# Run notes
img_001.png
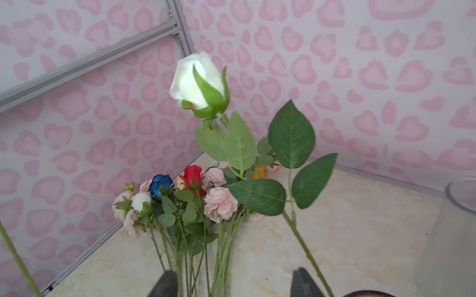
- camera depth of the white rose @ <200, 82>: 22 cm
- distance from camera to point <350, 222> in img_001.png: 55 cm
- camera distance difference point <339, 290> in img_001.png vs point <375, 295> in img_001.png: 21 cm
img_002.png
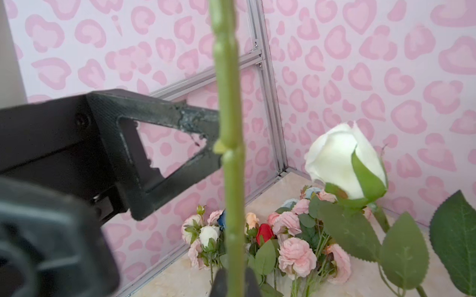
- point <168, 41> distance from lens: 63 cm
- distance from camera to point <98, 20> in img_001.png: 63 cm
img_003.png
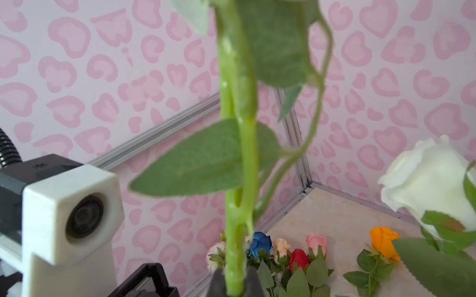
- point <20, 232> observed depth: 10 cm
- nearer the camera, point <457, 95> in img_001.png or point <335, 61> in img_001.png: point <457, 95> in img_001.png
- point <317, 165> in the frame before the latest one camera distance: 20 cm
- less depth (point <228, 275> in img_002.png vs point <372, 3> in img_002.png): point <228, 275> in img_002.png
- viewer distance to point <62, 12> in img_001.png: 58 cm
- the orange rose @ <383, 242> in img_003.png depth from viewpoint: 55 cm
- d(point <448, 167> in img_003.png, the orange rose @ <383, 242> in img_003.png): 48 cm
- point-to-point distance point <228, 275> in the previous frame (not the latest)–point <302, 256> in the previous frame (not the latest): 50 cm
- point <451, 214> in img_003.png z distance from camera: 14 cm
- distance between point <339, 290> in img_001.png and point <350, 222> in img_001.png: 14 cm
